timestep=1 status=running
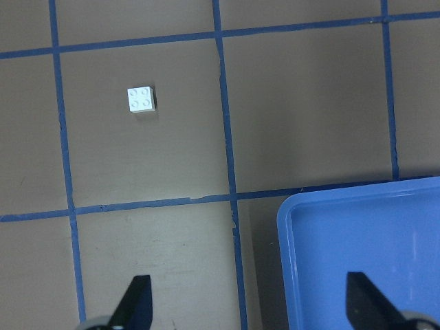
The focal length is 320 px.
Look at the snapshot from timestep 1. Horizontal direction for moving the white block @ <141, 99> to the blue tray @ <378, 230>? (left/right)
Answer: Right.
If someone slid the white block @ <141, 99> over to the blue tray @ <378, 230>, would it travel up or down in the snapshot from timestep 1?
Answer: Down.
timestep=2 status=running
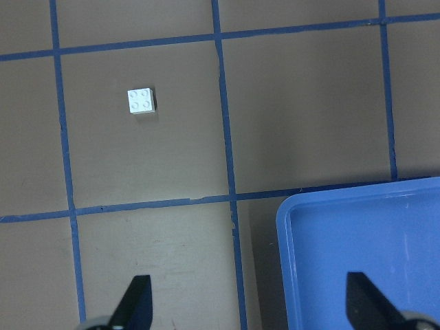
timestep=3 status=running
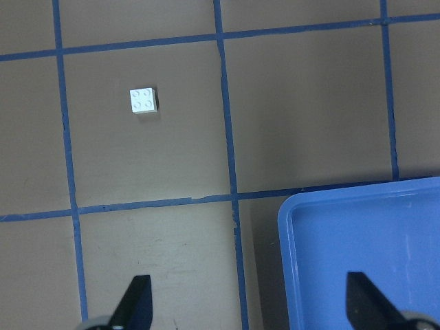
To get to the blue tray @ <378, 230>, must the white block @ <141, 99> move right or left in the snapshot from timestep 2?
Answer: Right.
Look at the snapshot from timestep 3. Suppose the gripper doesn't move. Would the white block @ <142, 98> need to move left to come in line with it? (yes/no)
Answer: No.
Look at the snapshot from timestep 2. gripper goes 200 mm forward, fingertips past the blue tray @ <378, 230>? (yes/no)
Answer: No.
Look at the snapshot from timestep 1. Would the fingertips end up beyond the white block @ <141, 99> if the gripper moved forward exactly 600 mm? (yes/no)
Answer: Yes.
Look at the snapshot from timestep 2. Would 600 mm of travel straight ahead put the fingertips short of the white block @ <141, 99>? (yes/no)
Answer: No.
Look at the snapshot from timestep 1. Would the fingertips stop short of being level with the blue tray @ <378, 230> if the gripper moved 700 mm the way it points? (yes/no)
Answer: No.
